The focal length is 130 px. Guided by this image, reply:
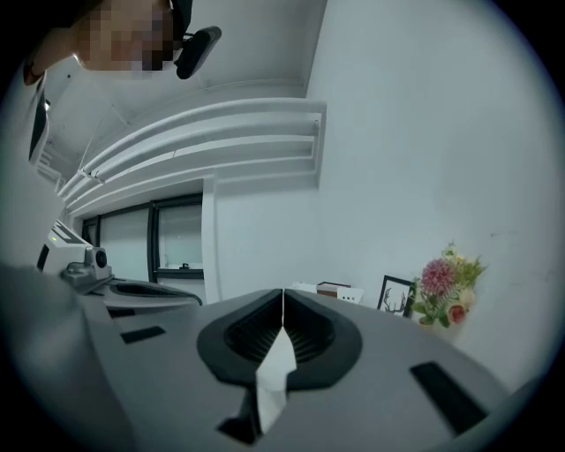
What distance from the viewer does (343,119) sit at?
1.809 ft

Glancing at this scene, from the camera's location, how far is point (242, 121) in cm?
76.8

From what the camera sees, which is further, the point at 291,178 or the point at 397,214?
the point at 291,178

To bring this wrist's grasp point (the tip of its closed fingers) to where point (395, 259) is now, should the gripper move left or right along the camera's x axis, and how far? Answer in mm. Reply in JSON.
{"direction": "right", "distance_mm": 388}

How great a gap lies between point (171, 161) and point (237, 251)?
3.134ft

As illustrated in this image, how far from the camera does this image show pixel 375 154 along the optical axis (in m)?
0.409

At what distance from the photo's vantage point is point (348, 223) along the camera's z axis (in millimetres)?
678

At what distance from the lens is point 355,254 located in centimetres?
62.7

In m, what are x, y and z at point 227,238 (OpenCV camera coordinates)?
(-0.430, 0.113, 0.955)

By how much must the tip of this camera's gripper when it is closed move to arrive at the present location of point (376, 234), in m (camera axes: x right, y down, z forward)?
(0.375, -0.011, 0.364)

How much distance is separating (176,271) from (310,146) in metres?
1.678

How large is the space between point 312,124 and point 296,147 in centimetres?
26.7

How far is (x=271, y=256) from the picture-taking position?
96.0 centimetres

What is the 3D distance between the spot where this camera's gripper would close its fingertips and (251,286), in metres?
0.934

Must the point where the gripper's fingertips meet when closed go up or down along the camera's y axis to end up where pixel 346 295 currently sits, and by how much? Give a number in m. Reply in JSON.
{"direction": "down", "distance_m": 0.146}

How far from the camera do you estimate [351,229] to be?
65.0cm

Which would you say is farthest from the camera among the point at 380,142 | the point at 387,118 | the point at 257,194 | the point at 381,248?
the point at 257,194

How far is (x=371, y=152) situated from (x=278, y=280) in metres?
0.938

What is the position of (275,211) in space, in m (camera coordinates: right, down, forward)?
(-0.065, -0.096, 1.018)

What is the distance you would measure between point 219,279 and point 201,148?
1025mm

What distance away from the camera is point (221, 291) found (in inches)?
34.83

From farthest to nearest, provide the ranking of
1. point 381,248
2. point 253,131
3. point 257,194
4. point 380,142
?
point 257,194
point 253,131
point 381,248
point 380,142

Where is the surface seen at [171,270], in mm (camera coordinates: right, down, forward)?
(-1070, 445, 1005)

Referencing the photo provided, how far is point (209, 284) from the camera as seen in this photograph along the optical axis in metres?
0.845

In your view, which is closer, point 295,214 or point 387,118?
point 387,118

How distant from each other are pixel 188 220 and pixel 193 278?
562mm

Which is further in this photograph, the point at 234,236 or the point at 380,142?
the point at 234,236
